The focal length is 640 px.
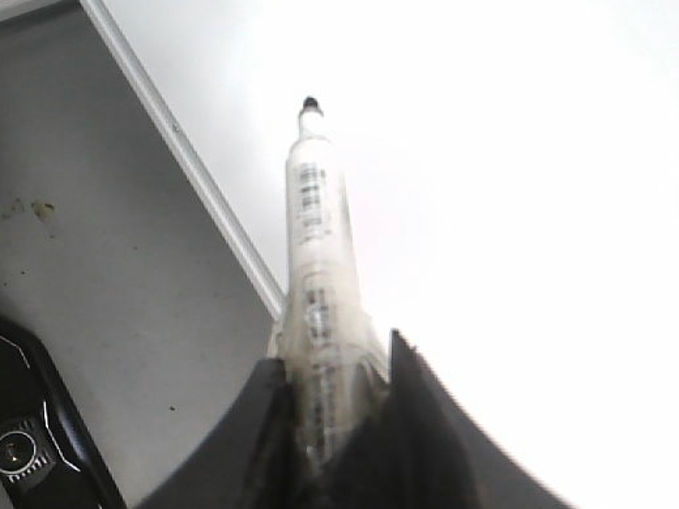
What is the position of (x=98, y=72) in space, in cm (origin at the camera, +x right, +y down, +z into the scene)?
(-42.1, -31.8, 111.4)

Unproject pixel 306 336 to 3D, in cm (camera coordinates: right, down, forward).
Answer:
(-0.6, 1.5, 11.7)

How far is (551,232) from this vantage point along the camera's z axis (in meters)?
0.294

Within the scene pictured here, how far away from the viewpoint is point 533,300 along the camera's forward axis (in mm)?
307

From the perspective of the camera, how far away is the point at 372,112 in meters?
0.333

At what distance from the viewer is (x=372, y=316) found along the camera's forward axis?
1.195ft

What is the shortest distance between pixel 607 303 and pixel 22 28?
3.718 feet

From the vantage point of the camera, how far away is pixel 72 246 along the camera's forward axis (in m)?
1.027

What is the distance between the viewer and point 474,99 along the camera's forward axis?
0.300 metres

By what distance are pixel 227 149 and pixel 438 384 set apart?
0.322 m

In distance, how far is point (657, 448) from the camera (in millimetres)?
289

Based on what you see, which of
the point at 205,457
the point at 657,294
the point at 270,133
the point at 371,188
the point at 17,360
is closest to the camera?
the point at 205,457

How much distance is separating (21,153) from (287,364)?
42.52 inches

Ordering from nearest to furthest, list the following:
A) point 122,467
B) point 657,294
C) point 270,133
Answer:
point 657,294, point 270,133, point 122,467

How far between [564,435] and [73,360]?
842 millimetres

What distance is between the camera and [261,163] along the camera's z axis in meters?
0.385

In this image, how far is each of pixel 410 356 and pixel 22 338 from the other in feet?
3.093

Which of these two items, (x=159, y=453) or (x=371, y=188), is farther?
(x=159, y=453)

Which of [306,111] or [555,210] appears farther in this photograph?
[306,111]

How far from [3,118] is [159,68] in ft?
2.565

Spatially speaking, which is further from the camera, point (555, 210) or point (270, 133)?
point (270, 133)

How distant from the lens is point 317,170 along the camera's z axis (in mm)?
309

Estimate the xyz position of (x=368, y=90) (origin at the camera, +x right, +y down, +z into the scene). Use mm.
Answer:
(15, -85, 331)
